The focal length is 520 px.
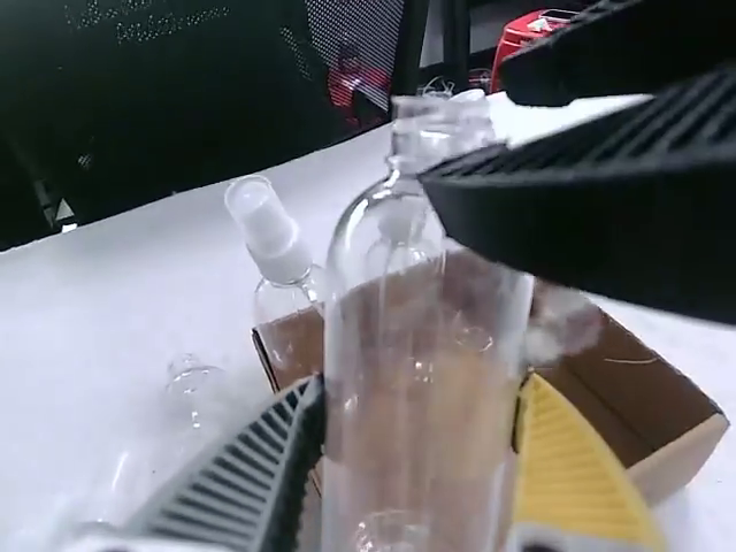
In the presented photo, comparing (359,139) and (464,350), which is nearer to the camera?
(464,350)

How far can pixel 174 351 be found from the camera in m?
0.282

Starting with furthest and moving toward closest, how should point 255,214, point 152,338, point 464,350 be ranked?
1. point 152,338
2. point 255,214
3. point 464,350

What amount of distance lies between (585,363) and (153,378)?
0.218 meters

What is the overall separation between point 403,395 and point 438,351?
1.2 cm

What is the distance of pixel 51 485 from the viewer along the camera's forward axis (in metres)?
0.238

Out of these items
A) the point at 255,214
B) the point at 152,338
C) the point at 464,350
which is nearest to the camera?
the point at 464,350

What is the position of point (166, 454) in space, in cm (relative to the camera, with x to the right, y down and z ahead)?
(-9.1, 8.6, 24.6)

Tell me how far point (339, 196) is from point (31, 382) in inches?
8.20

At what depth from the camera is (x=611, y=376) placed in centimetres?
24.0

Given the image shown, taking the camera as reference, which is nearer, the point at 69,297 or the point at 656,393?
the point at 656,393

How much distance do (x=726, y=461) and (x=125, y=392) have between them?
28.6cm

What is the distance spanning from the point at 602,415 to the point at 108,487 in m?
0.230

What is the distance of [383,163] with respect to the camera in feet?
1.220

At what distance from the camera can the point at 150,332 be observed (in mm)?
291

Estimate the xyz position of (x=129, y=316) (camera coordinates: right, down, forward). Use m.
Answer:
(-0.132, 0.025, 0.298)

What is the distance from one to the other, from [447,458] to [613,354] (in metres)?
0.162

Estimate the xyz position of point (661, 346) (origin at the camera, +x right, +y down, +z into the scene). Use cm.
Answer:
(15.4, 3.8, 26.6)

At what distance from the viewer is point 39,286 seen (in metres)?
0.315

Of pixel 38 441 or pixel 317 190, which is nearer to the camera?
pixel 38 441

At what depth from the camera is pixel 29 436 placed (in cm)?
25.5

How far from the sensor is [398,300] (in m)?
0.100

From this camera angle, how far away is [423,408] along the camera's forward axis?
104mm
